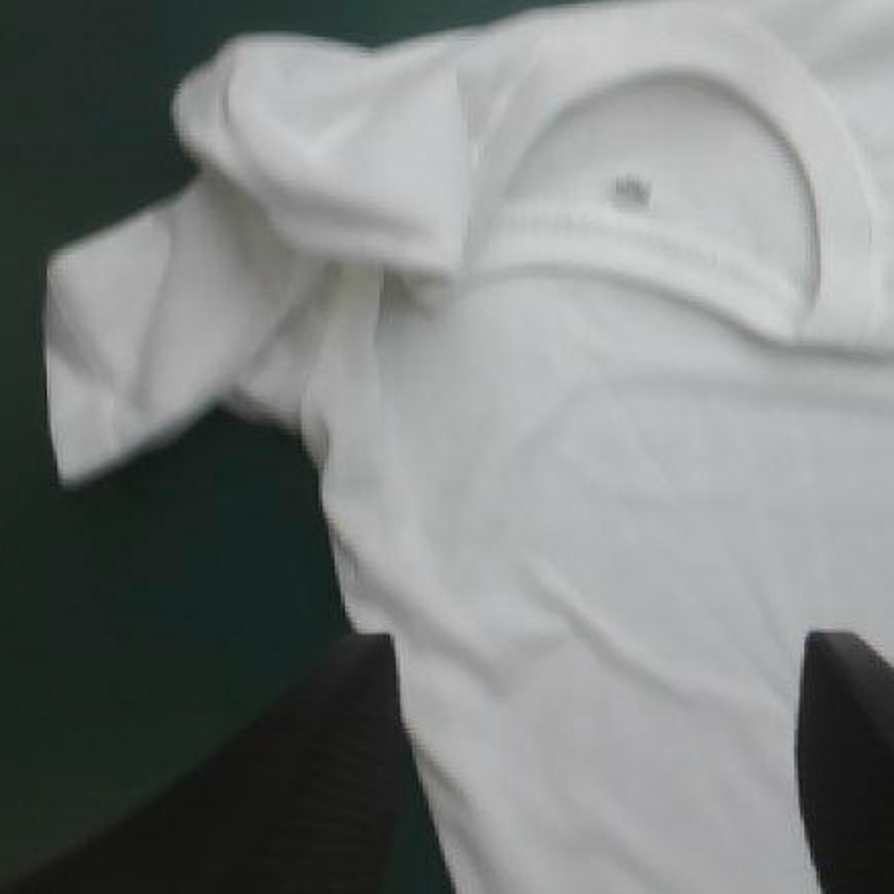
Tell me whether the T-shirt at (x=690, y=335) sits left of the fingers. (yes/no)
no
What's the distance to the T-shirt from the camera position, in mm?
357 millimetres
